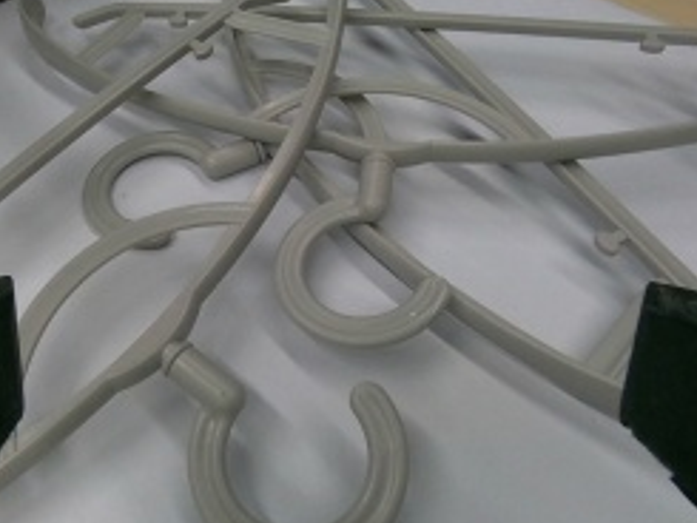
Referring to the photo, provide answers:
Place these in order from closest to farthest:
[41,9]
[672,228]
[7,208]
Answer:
1. [7,208]
2. [672,228]
3. [41,9]

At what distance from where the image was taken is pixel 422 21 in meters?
0.32

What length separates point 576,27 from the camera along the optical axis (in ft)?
1.07

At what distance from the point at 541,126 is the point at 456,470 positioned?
0.596ft

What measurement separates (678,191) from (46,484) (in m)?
0.28

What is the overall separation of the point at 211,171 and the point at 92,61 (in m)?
0.09

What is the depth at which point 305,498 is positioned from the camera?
196 mm

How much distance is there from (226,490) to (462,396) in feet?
0.29

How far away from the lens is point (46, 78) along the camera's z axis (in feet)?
1.01

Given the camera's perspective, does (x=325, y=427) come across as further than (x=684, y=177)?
No

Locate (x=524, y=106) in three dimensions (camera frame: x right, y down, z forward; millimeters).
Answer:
(87, -78, 324)

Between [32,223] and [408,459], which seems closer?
[408,459]

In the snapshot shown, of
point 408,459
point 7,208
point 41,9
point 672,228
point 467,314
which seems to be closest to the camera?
point 408,459

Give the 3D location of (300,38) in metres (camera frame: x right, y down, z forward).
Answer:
(-0.024, -0.108, 0.295)

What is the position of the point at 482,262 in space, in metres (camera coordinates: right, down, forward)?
(0.052, 0.000, 0.260)

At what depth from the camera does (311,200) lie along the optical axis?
271mm

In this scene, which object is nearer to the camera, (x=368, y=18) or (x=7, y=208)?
(x=7, y=208)

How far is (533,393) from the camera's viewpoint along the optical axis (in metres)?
0.23

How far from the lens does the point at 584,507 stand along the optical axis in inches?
8.05

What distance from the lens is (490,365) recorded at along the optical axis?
232 millimetres

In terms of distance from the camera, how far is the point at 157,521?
0.19 metres

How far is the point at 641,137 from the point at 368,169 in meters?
0.11

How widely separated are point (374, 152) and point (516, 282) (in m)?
0.08
